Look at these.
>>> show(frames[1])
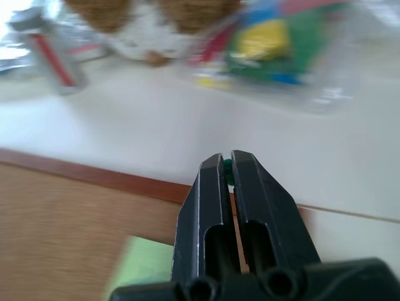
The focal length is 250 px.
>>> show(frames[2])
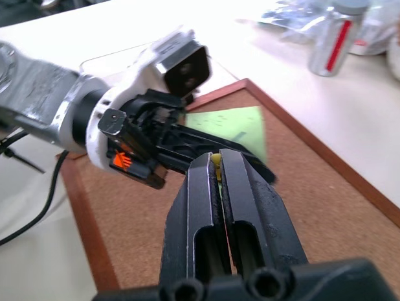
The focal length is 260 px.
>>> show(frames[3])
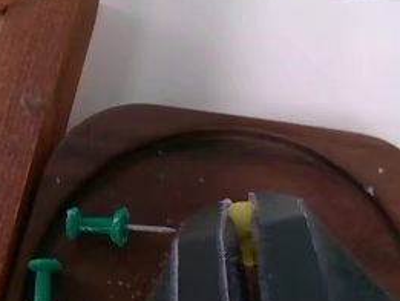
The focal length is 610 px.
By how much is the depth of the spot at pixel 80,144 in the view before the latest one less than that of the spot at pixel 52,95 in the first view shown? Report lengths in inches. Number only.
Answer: 6.6
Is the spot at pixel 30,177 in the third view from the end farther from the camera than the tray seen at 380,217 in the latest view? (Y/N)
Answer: Y
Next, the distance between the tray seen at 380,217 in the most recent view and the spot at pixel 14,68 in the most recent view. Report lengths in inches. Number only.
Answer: 3.7
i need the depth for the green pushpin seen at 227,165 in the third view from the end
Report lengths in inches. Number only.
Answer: 3.6
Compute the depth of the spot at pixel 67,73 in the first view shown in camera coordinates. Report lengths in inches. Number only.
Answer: 12.9
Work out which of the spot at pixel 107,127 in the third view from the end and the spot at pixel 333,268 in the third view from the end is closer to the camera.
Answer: spot at pixel 333,268 in the third view from the end
